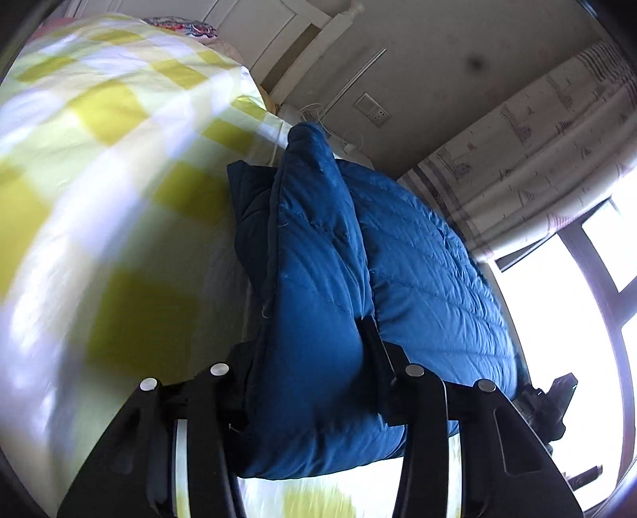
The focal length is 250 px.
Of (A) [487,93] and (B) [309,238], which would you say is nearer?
(B) [309,238]

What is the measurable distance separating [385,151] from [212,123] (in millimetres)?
1069

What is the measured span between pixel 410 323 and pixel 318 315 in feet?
0.324

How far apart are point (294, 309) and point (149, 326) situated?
0.254ft

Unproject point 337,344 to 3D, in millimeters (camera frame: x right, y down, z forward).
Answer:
(7, 33, 96)

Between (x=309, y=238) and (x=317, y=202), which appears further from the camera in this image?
(x=317, y=202)

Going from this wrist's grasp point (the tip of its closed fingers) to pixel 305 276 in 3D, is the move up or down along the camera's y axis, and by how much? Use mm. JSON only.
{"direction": "up", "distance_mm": 29}

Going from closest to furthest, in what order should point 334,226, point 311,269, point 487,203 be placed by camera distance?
point 311,269 < point 334,226 < point 487,203

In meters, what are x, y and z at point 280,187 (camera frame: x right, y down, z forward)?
(-0.024, -0.047, 0.146)

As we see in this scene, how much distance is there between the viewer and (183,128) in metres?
0.185

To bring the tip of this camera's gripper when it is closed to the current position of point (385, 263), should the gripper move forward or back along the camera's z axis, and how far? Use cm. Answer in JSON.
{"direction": "forward", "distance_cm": 5.4}

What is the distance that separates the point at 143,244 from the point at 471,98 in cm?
135.2

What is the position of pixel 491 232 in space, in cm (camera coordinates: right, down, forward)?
(51.8, -9.0, 60.3)

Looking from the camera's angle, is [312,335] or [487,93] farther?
[487,93]

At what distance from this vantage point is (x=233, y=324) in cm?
12.8

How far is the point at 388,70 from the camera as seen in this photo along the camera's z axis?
30.89 inches

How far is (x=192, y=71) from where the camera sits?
7.05 inches

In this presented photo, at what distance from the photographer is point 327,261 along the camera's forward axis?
11.9cm

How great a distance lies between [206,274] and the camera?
0.444 ft

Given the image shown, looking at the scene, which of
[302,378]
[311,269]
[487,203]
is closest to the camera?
[302,378]

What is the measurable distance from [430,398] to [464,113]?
4.366 feet

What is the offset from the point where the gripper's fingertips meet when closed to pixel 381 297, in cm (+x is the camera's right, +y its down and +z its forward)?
(4.3, -1.1, 3.4)

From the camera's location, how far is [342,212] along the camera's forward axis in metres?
0.150

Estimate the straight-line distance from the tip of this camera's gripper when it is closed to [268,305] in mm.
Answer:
42

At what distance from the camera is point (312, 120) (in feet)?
2.983

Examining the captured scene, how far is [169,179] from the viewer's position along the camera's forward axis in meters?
0.153

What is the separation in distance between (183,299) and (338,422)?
0.100 m
